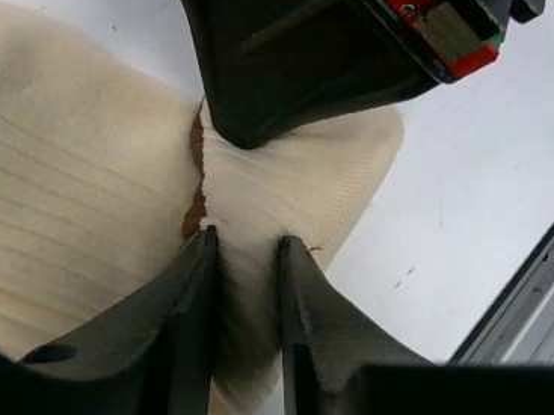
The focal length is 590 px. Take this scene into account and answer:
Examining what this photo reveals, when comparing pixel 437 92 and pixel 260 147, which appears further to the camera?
pixel 437 92

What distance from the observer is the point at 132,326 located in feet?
0.286

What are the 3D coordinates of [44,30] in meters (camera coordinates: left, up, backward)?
(0.064, 0.049, -0.159)

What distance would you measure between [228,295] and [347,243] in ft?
0.216

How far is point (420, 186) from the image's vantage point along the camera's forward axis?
8.73 inches

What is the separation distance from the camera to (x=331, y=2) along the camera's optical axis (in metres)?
0.113

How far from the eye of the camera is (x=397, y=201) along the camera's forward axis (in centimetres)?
21.5

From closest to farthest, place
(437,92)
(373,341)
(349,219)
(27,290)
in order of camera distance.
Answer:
(373,341) → (27,290) → (349,219) → (437,92)

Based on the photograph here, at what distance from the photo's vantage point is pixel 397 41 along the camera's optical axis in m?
0.093

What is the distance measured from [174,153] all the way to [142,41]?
0.039m

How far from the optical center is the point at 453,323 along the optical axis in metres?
0.217

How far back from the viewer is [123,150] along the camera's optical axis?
16.2 centimetres

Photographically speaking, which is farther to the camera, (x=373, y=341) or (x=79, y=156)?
(x=79, y=156)

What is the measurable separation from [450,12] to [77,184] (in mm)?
107

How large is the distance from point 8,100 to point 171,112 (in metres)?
0.045

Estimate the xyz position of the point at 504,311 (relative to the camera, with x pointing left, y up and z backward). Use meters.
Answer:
(-0.089, -0.040, -0.232)

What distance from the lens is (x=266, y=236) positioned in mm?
152

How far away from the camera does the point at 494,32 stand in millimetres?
83

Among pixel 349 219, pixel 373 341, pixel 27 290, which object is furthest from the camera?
pixel 349 219

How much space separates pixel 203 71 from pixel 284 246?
4.9cm

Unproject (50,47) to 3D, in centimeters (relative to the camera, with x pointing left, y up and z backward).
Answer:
(6.2, 4.4, -15.8)

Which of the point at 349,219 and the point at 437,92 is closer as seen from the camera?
the point at 349,219
